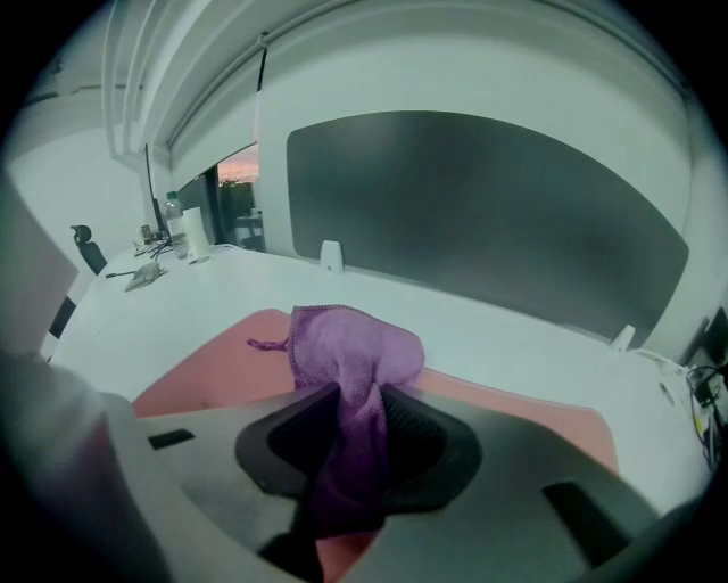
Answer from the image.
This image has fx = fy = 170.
Distance, the spot at (371,311) to the spot at (514,241) (cm)? Digits only.
20.8
Quick check: how far is the spot at (499,323) from the spot at (386,177) (cm)? Digits only.
25.1
Could you estimate how far the spot at (371,311) is from the camera (cm)? Digits only.
21.7
From where this photo was taken, how far away is the spot at (411,428) (cm)? Digits only.
7.3
Kindly provide the distance between the spot at (474,213) and the spot at (248,376). In cm, please. Digits only.
29.9
From where this photo was taken, how far away is the spot at (499,323) (cm)? Digits only.
19.7
How far into the scene is the spot at (514,241), counting from the camera (cm)? Digits only.
17.3
Need to know the nearer one: the spot at (248,376) or the spot at (474,213).
spot at (248,376)
